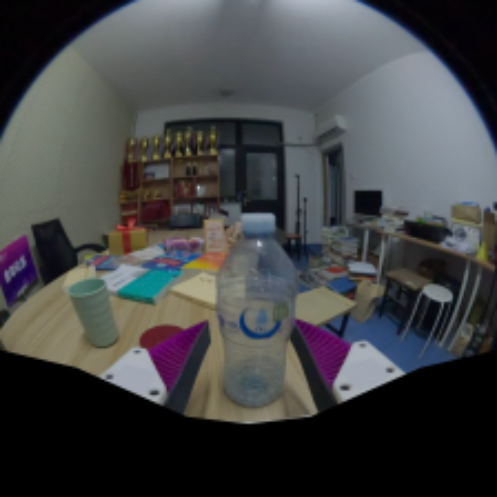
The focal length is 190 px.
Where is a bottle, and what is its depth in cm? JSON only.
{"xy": [258, 285], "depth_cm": 12.4}
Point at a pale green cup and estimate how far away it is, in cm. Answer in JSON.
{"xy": [89, 298], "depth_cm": 19.8}
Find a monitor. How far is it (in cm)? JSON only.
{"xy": [367, 203], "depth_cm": 215.8}
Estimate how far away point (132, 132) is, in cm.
274.2
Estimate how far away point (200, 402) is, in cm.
16.5
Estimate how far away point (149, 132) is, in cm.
287.3
